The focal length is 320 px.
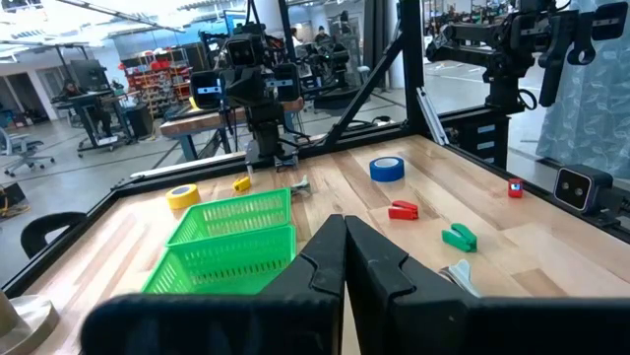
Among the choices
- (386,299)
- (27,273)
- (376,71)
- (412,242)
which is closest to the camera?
(386,299)

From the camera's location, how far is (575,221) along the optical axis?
0.366 metres

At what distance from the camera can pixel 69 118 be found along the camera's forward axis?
158.55 inches

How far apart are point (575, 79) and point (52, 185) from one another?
4.297 meters

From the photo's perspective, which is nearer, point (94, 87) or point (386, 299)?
point (386, 299)

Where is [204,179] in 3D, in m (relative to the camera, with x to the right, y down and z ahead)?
(-0.268, -0.001, 0.756)

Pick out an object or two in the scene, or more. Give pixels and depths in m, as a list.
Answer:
- green basket (236, 237): 0.378 m

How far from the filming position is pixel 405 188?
51.8 cm

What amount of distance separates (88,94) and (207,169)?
398.4 centimetres

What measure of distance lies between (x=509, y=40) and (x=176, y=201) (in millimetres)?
746

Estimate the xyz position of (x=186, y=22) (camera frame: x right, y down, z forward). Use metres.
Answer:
(-1.496, -1.804, 3.616)

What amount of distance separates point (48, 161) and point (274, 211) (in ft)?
15.425

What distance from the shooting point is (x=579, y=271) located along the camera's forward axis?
30.1 centimetres

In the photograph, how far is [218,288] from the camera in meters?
0.376

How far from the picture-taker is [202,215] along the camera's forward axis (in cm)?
48.4

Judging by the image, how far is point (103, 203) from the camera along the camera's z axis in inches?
26.55

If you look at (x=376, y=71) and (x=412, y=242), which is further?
(x=376, y=71)

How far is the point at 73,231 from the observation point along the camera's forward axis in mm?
571
